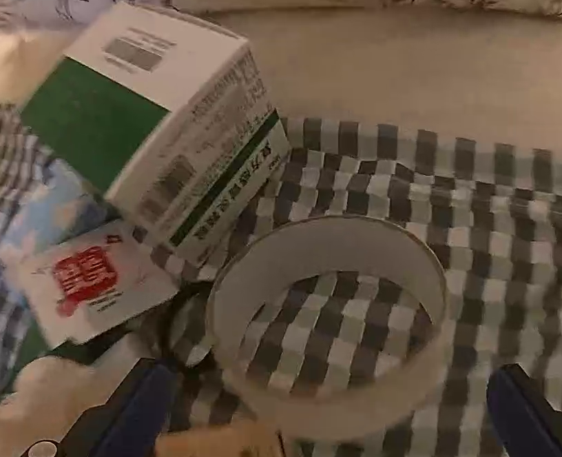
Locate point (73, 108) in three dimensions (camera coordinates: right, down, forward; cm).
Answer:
(-8.3, -4.8, 15.0)

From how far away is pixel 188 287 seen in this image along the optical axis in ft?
0.58

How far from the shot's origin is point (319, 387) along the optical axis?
0.506 feet

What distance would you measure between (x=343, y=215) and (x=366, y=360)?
0.190 feet

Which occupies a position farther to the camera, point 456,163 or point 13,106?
point 13,106

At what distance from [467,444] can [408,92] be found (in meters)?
0.16

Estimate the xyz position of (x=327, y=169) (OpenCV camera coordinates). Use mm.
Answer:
(20, -26, 186)

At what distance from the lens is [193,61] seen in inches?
5.53

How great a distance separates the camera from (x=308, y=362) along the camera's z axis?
159 millimetres

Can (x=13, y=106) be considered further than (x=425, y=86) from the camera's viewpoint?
Yes

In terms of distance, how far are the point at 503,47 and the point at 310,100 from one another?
0.11m

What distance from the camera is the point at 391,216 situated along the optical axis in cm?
17.5

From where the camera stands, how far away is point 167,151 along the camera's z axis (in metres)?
0.14

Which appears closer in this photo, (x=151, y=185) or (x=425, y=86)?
(x=151, y=185)

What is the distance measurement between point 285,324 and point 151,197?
2.85 inches

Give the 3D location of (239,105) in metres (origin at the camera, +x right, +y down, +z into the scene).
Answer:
(-0.016, -0.046, 0.153)

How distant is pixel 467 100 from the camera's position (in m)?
0.18

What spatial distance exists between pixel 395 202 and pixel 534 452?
123mm

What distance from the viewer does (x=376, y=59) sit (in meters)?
0.20

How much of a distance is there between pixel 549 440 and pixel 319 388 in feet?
0.32

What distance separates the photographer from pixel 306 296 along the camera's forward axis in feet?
0.56

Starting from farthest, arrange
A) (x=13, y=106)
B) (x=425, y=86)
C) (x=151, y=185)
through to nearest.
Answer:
(x=13, y=106) > (x=425, y=86) > (x=151, y=185)

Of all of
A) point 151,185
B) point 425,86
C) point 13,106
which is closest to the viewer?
point 151,185
